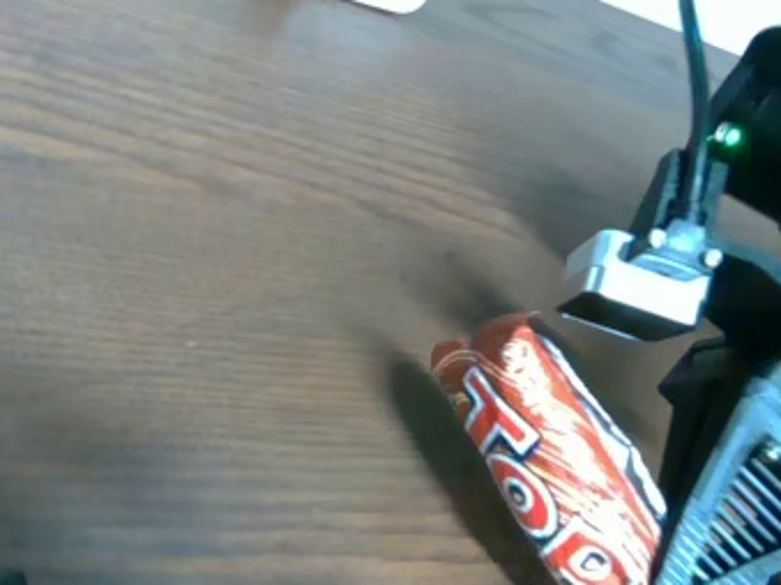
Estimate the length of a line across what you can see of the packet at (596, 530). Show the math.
True size ≈ 4.5 cm
Opposite edges: (544, 564), (658, 490)
Size in pixels = √((658 − 544)² + (564 − 490)²) = 136 px
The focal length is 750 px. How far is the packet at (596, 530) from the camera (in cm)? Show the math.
Depth = focal length × true size ÷ size in pixels = 750 × 4.5 ÷ 136 = 24.8 cm
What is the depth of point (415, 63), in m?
0.482
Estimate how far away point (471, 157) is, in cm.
44.9
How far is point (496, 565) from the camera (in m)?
0.294
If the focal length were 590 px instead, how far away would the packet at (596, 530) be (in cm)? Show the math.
Depth = focal length × true size ÷ size in pixels = 590 × 4.5 ÷ 136 = 19.5 cm
